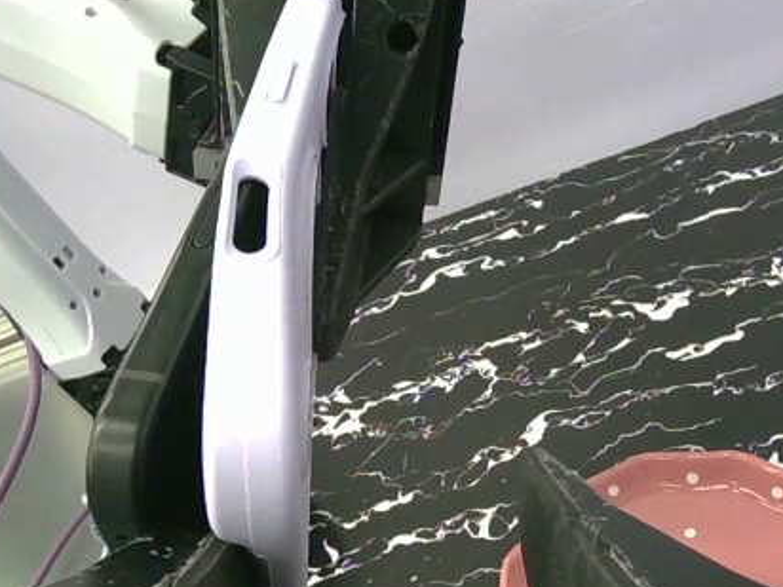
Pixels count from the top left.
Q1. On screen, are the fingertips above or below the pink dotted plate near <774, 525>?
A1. Above.

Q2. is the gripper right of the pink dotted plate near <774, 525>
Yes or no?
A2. No.

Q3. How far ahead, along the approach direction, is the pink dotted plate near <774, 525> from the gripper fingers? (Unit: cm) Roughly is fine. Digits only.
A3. 10

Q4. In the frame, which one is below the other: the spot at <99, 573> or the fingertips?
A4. The spot at <99, 573>.

